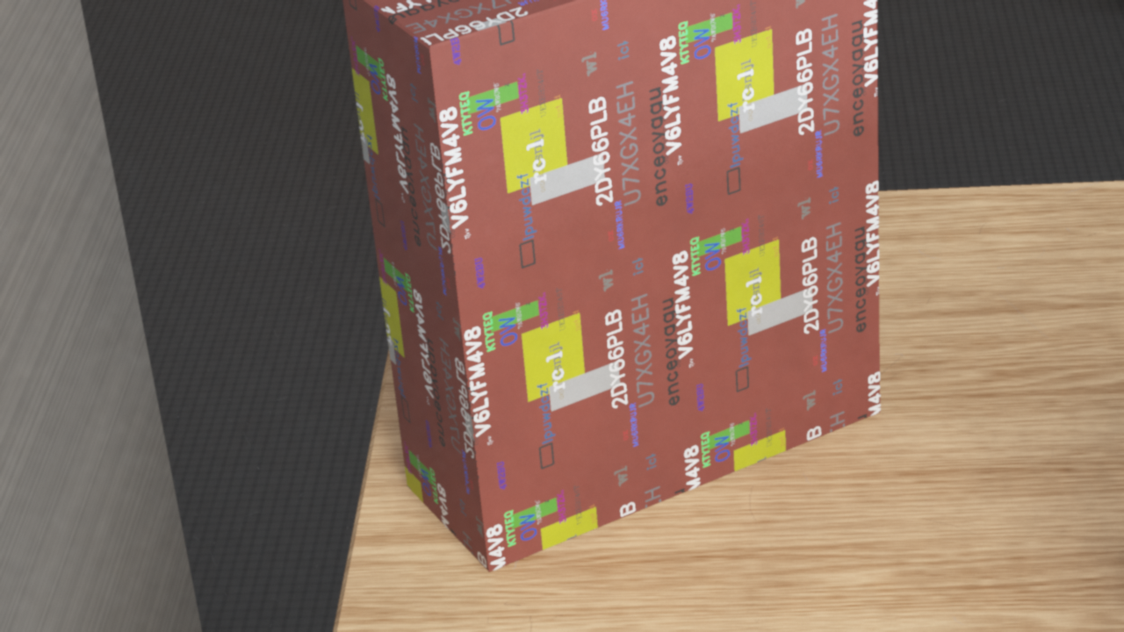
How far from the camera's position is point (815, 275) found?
90.3 cm

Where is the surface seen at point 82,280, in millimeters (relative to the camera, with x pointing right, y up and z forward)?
(-207, 15, 1068)

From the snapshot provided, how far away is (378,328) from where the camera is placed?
2.347 metres

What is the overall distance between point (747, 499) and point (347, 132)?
1835mm

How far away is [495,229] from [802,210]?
12.7cm

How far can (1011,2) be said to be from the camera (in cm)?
285.5

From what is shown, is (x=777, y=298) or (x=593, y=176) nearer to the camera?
(x=593, y=176)

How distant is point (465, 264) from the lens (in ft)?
2.689

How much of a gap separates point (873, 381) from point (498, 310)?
0.586 feet

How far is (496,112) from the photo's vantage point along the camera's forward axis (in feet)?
2.623

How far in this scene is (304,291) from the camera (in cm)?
241.6

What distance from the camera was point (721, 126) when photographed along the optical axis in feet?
2.789

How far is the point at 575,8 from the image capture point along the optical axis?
2.617 feet

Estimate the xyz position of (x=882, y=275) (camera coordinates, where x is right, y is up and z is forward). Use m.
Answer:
(0.134, 0.017, 1.039)

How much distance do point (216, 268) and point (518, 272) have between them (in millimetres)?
1669

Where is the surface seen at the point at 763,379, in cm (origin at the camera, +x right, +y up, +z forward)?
(7.4, -2.3, 91.2)

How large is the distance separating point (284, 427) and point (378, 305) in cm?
21.5

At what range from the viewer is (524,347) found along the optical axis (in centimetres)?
84.8

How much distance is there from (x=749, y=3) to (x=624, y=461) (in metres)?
0.174

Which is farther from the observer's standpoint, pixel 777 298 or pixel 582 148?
pixel 777 298
